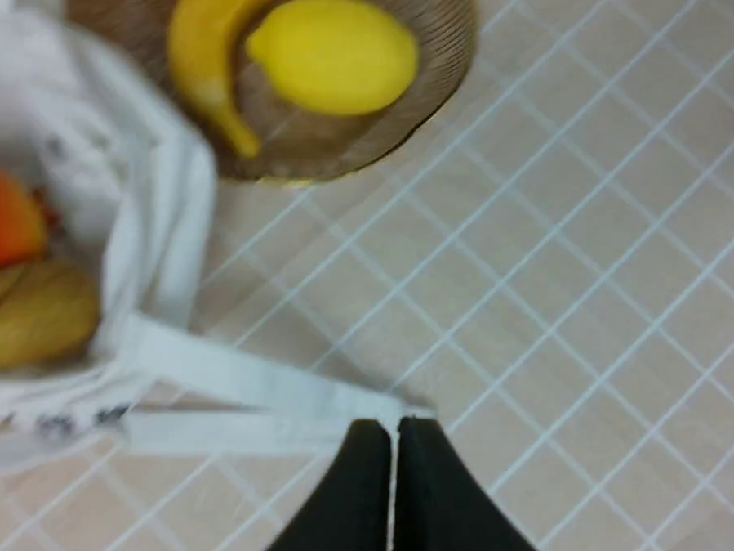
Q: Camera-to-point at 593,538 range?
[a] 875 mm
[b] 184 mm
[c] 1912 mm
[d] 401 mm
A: d
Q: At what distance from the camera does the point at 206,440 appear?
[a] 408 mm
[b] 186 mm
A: a
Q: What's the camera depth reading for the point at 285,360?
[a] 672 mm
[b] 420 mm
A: b
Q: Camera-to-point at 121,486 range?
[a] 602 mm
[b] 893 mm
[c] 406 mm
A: c
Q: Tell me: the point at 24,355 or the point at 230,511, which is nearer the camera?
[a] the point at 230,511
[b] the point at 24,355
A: b
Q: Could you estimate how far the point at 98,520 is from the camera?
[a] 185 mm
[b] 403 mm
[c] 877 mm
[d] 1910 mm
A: b
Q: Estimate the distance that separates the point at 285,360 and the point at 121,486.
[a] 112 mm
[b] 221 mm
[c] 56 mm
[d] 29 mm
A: a
